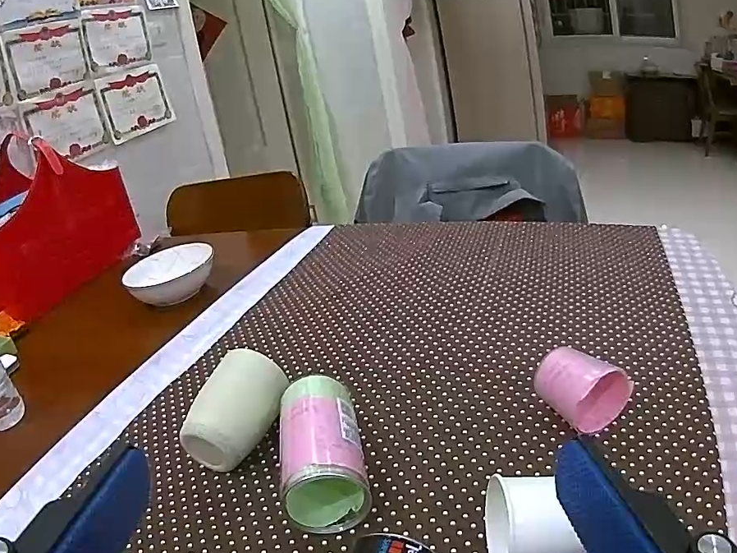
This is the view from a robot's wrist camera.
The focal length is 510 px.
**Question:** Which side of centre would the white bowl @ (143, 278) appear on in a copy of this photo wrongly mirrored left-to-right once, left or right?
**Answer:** Right

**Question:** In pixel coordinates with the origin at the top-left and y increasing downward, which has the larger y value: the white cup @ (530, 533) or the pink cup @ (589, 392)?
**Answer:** The white cup

